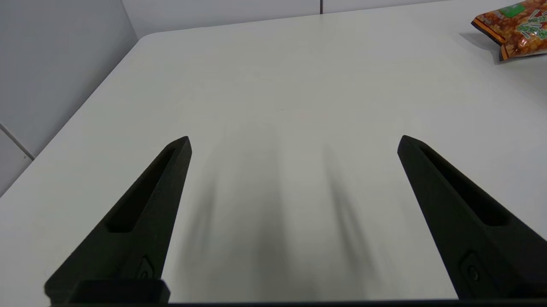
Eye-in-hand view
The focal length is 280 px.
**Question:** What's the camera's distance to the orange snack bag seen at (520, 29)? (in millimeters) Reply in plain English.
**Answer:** The orange snack bag seen at (520, 29) sits about 333mm away.

